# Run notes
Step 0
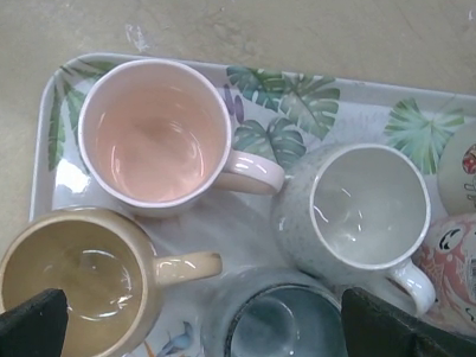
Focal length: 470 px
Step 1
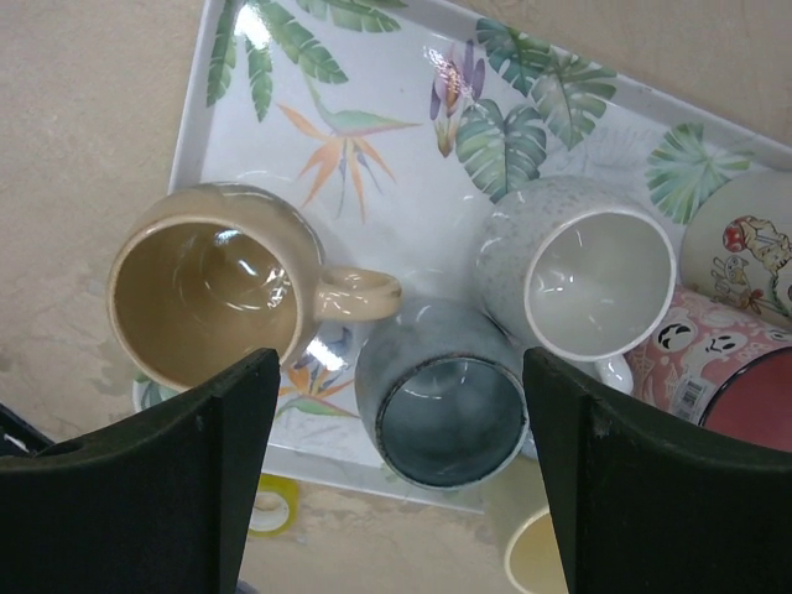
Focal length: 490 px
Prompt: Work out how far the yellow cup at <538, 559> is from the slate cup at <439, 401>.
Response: 11.2cm

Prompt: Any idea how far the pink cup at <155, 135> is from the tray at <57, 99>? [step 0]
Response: 7.9cm

